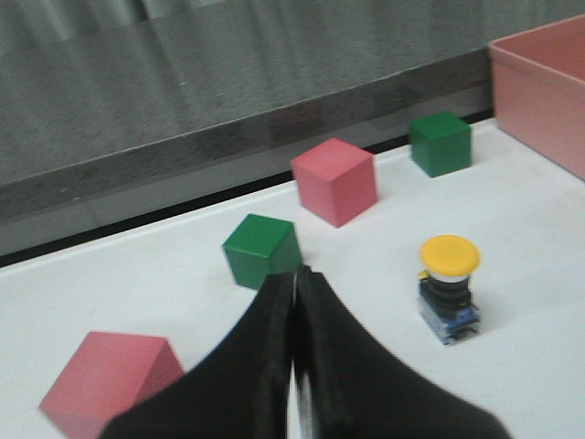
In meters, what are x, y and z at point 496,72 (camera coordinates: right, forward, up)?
(0.227, 0.504, 0.141)

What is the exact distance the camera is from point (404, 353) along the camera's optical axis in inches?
12.98

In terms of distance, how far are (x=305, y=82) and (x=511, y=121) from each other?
238mm

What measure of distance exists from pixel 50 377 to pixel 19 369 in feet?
0.11

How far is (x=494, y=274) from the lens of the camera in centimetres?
37.2

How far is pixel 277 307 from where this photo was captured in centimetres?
10.0

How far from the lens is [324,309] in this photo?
3.83 inches

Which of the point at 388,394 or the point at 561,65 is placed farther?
the point at 561,65

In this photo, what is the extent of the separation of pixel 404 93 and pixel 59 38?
2.578 feet

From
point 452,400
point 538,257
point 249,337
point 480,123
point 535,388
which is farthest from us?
point 480,123

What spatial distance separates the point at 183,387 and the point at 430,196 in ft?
1.42

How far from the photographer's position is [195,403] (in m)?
0.06

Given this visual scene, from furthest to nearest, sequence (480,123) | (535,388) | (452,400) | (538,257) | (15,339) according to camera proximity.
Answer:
(480,123)
(15,339)
(538,257)
(535,388)
(452,400)

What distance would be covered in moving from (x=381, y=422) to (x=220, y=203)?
47.2cm

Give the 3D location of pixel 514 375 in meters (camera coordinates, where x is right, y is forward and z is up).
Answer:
(0.147, 0.301, -0.117)

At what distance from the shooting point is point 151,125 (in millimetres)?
495

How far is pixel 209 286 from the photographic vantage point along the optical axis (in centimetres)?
41.6

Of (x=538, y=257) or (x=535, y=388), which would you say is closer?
(x=535, y=388)

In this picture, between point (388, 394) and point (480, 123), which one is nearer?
point (388, 394)

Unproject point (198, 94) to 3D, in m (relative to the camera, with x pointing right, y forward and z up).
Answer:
(-0.115, 0.549, 0.128)

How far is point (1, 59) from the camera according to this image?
909 mm

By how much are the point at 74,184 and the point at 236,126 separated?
175 mm

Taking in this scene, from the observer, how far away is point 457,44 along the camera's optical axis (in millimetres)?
531
